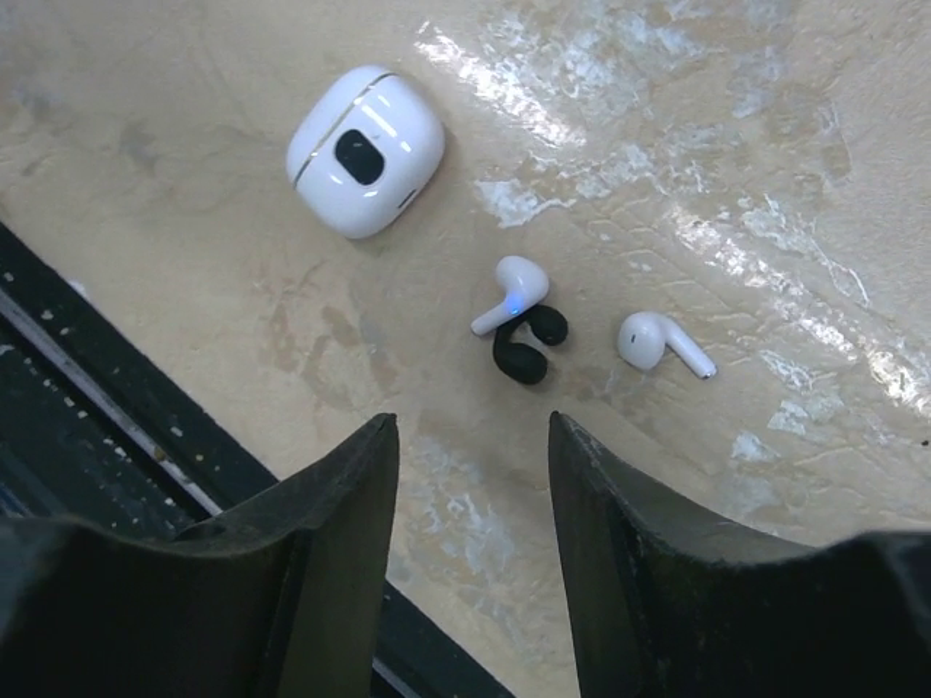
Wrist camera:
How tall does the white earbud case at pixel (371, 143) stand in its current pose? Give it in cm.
Its top is 2.4 cm up.

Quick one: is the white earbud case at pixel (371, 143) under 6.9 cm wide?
Yes

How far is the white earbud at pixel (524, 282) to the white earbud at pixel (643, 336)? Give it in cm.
Roughly 4.1 cm in a straight line.

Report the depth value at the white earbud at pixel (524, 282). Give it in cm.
Around 18.6 cm.

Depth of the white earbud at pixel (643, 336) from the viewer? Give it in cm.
I'd say 17.6 cm.

